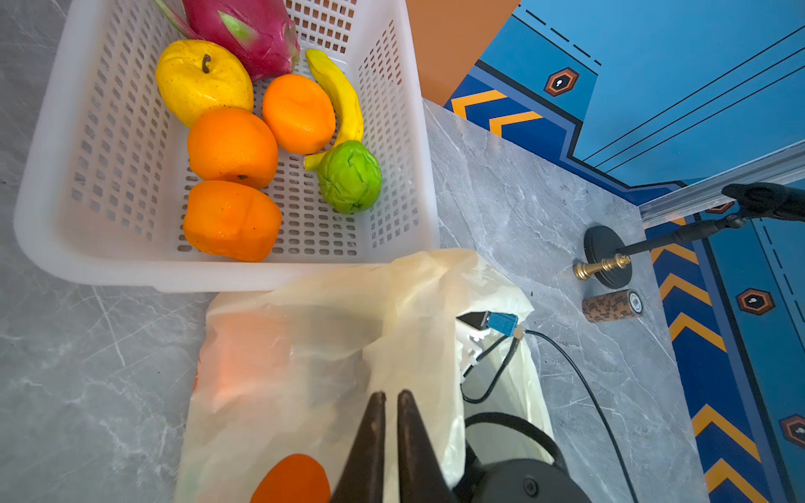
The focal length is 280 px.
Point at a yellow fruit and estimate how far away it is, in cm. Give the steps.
Pixel: (202, 81)
Endpoints: (192, 39), (212, 110)
Span in pixels = √((212 - 192)² + (110 - 39)²) = 74 px
Actual span ≈ 6.4 cm
Distance from the camera = focal length · actual span / span in pixels = 280 · 6.4 / 74 = 24.2 cm
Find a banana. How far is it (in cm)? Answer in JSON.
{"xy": [339, 95], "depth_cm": 34.3}
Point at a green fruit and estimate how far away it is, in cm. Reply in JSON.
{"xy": [348, 176], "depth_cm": 27.7}
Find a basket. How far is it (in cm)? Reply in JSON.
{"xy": [218, 274], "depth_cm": 17.7}
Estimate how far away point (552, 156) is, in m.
0.585
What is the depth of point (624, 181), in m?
0.633
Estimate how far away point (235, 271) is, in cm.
18.2
